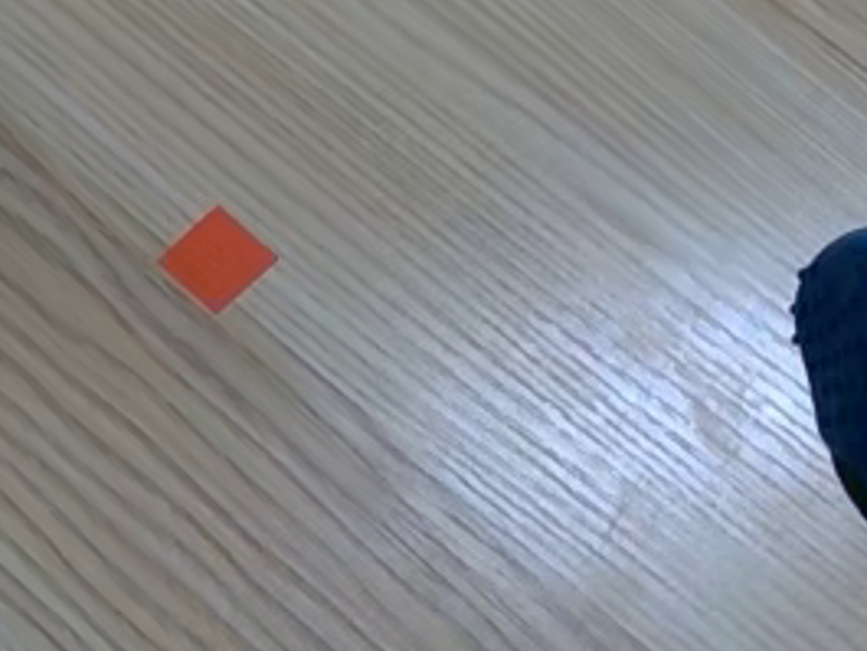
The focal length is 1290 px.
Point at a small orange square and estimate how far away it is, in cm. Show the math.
Location: (220, 260)
Opposite edges: (188, 288), (246, 231)
Apparent size = √((246 − 188)² + (288 − 231)²) = 81 px
True size ≈ 2.0 cm
Depth = focal length × true size / apparent size = 1290 × 2.0 / 81 = 31.9 cm
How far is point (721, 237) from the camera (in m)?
0.331
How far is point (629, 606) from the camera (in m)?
0.291
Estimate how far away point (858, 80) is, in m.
0.358
